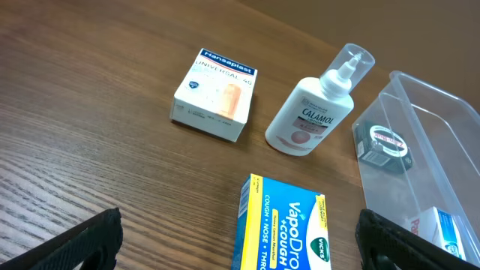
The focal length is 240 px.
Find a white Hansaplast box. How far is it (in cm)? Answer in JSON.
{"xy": [212, 97], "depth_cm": 26.3}
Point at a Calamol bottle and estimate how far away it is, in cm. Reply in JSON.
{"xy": [317, 106], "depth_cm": 23.9}
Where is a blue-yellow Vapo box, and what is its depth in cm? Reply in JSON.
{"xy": [282, 229], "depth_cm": 20.4}
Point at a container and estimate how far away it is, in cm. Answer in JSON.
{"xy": [427, 118], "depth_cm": 35.3}
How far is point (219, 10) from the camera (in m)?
0.49
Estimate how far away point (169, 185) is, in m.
0.23
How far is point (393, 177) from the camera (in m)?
0.26
